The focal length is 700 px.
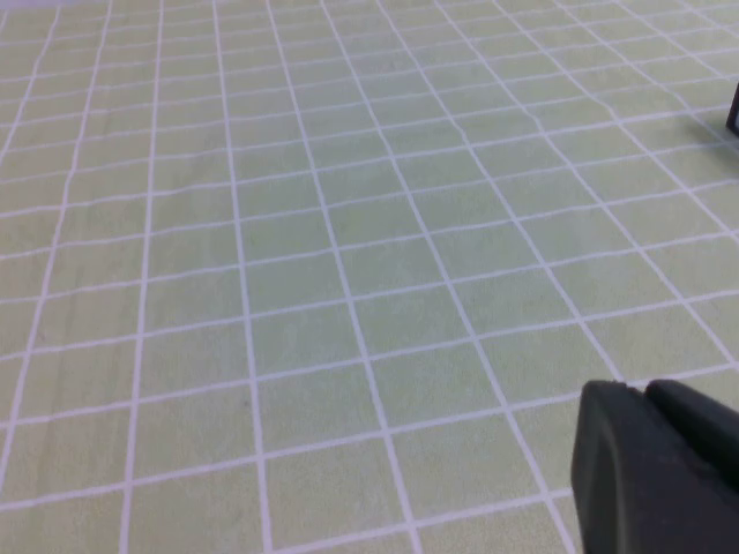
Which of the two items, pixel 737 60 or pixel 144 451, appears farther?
pixel 737 60

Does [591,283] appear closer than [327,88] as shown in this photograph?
Yes

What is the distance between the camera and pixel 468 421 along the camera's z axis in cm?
27.4

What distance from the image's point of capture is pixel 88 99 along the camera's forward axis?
53.1 cm

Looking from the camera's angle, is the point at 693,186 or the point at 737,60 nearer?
the point at 693,186

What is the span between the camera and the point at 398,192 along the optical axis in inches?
15.92

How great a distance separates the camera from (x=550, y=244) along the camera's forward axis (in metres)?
0.36

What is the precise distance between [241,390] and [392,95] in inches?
11.27

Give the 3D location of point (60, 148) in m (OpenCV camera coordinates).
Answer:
(-0.204, -0.093, 0.472)

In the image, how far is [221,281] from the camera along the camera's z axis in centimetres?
35.2

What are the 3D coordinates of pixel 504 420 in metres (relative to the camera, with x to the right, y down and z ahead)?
(0.054, 0.053, 0.274)

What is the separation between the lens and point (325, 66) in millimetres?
552

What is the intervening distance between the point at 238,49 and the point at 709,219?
399mm

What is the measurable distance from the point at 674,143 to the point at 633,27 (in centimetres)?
19.1

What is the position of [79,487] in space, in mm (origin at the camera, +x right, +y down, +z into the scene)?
(-107, 75, 263)

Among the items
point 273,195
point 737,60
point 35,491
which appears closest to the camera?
point 35,491

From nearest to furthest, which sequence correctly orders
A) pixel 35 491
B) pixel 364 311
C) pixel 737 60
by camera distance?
pixel 35 491
pixel 364 311
pixel 737 60

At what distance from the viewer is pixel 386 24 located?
613 mm

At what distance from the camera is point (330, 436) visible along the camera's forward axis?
27.3 cm

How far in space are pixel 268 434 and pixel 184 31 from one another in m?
0.47

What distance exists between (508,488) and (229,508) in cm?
10.0

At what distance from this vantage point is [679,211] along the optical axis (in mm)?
372

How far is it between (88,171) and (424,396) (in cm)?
28.2
